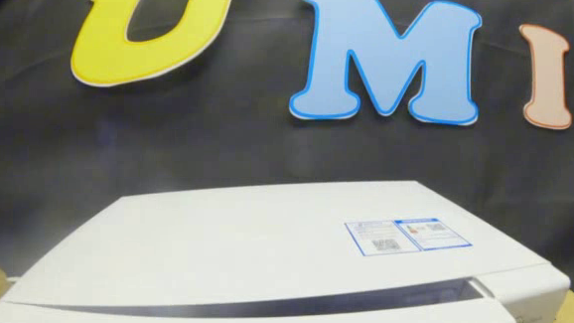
* **the surface at (532, 20) distance to camera (centimeters):** 53
* **camera depth of the surface at (453, 232) (centimeters):** 22
* **the surface at (231, 70) camera range (centimeters):** 51
* **depth of the surface at (565, 198) (centimeters):** 53
* **the surface at (154, 208) distance from viewpoint (centimeters):** 35
